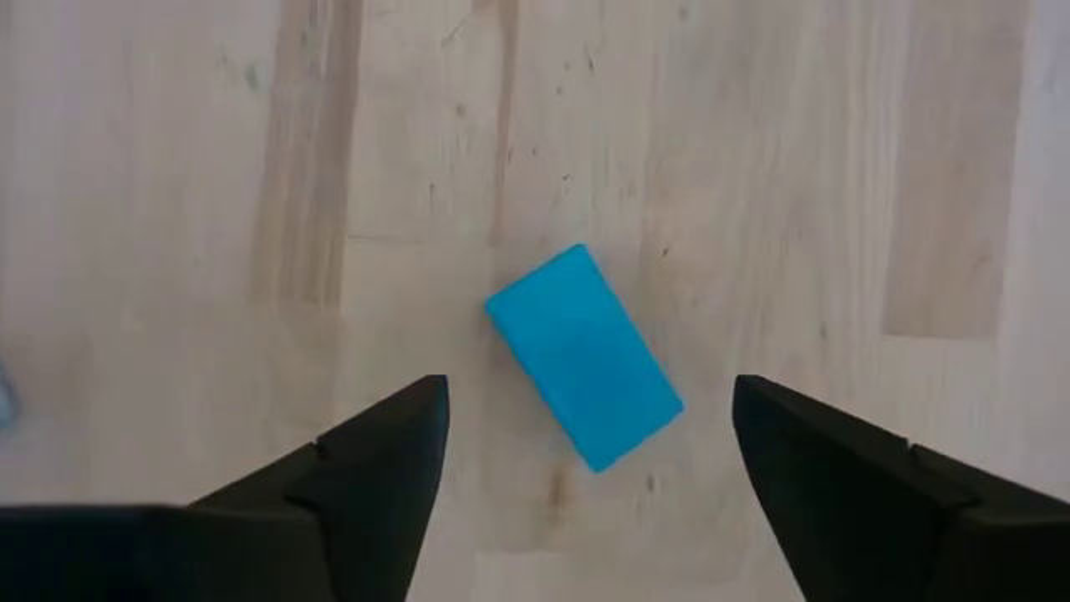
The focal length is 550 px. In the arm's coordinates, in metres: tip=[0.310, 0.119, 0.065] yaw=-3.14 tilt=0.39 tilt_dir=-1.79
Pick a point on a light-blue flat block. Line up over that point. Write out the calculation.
Light-blue flat block: pixel (584, 355)
Where the gripper would land: (560, 370)
Error right in the image ≈ 0.007 m
Error up in the image ≈ 0.005 m
Image right, in the arm's axes = (cos(yaw), sin(yaw)) = (cos(-3.14), sin(-3.14)) = (-1.000, -0.002)
Image up, in the arm's axes = (-sin(yaw), cos(yaw)) = (0.002, -1.000)
Move = error right · image right + error up · image up = 0.007 · (-1.000, -0.002) + 0.005 · (0.002, -1.000) = (-0.007, -0.005) m
Goal = tip + move = (0.310, 0.119) + (-0.007, -0.005) = (0.303, 0.114) m
Length of the move = √((-0.007)² + (-0.005)²) = 0.009 m
Lined up before moving (within 0.02 m)? 0.009 < 0.02, so yes
